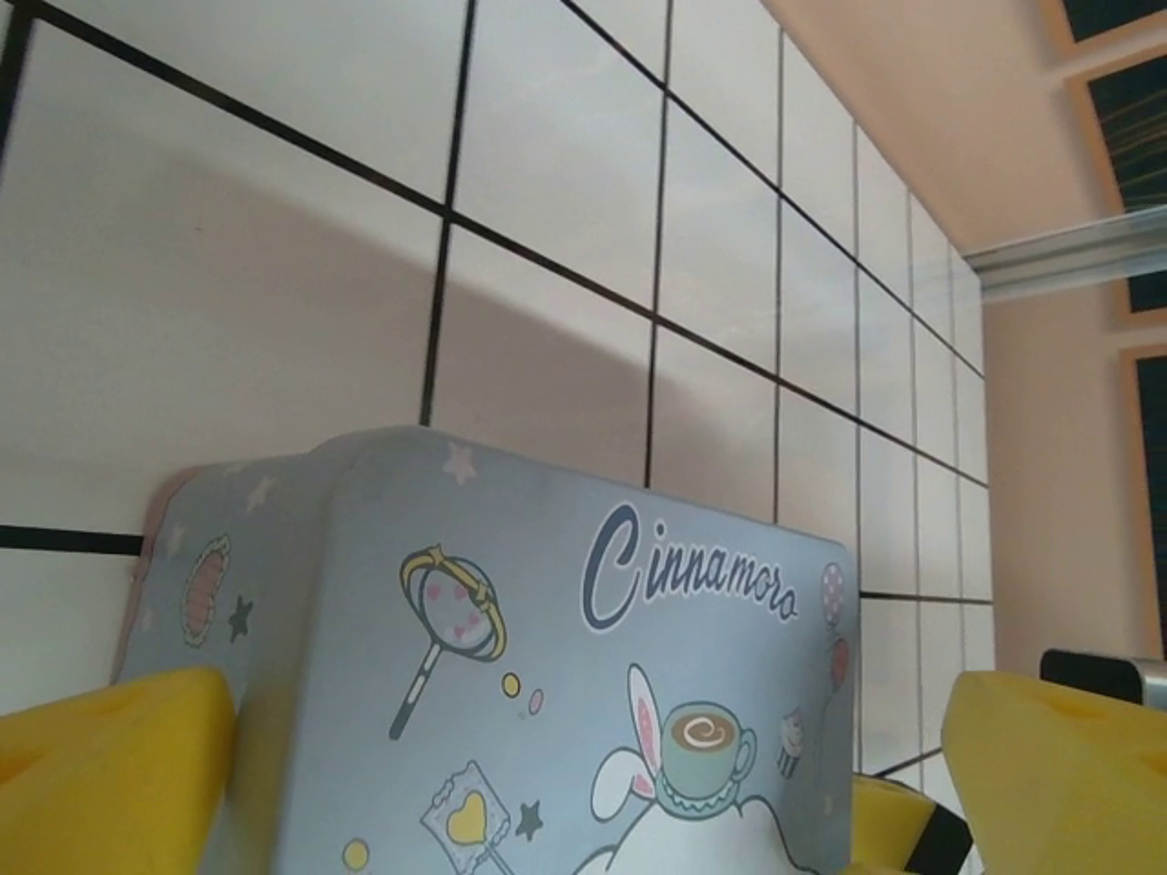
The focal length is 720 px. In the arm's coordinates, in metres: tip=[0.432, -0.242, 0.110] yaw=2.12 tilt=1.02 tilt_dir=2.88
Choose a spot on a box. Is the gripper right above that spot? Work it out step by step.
Box: at (547, 675)
Where the gripper would land: (473, 684)
Error right in the image ~ 0.015 m
Error up in the image ~ -0.001 m
Image right, in the arm's axes = (cos(yaw), sin(yaw)) = (cos(2.12), sin(2.12)) = (-0.522, 0.853)
Image up, in the arm's axes = (-sin(yaw), cos(yaw)) = (-0.853, -0.522)
Move = error right * image right + error up * image up = 0.015 * (-0.522, 0.853) + (-0.001) * (-0.853, -0.522) = (-0.007, 0.013) m
Goal = tip + move = (0.432, -0.242) + (-0.007, 0.013) = (0.425, -0.229) m
Distance to move = sqrt((-0.007)**2 + 0.013**2) = 0.015 m
Lined up (within 0.02 m)? 0.015 < 0.02, so yes
